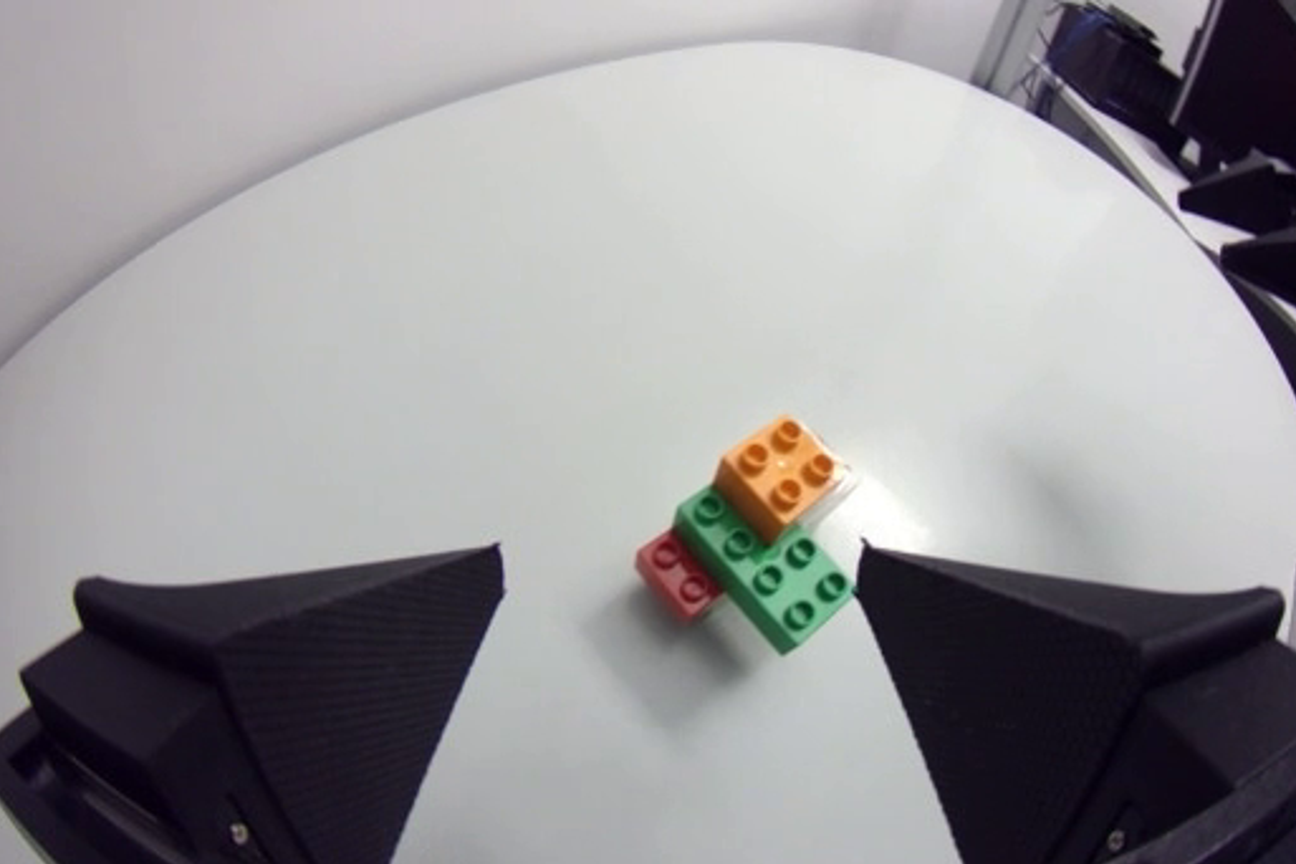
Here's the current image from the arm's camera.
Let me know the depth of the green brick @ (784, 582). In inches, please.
approximately 7.1 inches
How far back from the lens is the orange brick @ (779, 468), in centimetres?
approximately 18.7 centimetres
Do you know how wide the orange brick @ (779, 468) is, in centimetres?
approximately 3.7 centimetres
